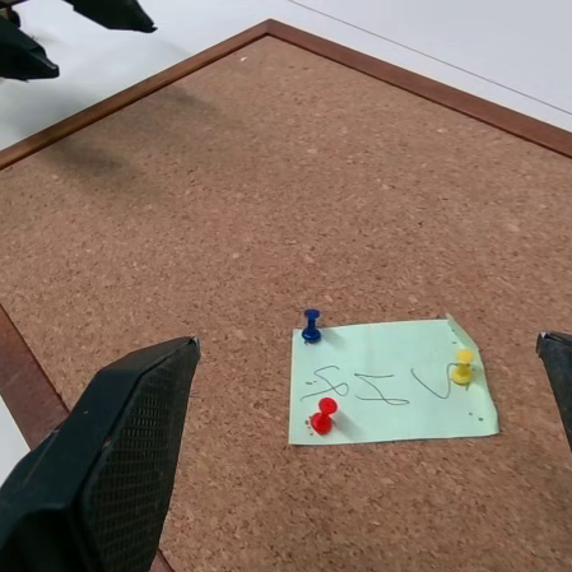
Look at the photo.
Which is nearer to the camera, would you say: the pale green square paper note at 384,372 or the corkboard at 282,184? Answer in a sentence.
It looks like the pale green square paper note is nearer.
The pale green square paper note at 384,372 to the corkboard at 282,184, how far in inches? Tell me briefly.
Around 5.0 inches.
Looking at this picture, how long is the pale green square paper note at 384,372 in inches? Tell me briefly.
About 2.8 inches, I think.
